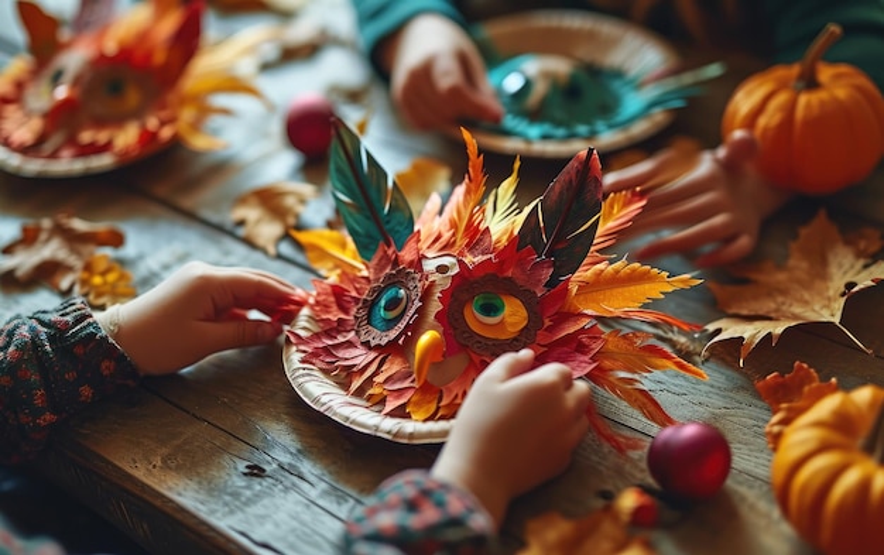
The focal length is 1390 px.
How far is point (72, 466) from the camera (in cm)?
84.0
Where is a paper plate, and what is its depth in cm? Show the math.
Location: (588, 50)
Endpoints: (452, 132), (678, 61)
Size in the image = √((678 - 452)² + (132 - 61)²) = 237 px
Physical size ≈ 19.9 cm
Depth = focal length · physical size / size in the image = 1390 · 19.9 / 237 = 116.7 cm
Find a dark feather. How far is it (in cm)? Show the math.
Location: (366, 195)
Endpoints: (335, 120), (397, 247)
Size in the image = √((397 - 335)² + (247 - 120)²) = 141 px
Physical size ≈ 8.8 cm
Depth = focal length · physical size / size in the image = 1390 · 8.8 / 141 = 86.8 cm
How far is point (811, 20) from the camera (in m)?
1.07
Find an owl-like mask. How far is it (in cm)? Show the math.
Location: (470, 297)
Endpoints: (301, 308), (696, 280)
Size in the image = √((696 - 301)² + (308 - 280)²) = 396 px
Physical size ≈ 23.1 cm
Depth = focal length · physical size / size in the image = 1390 · 23.1 / 396 = 81.1 cm
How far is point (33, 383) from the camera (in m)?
0.83
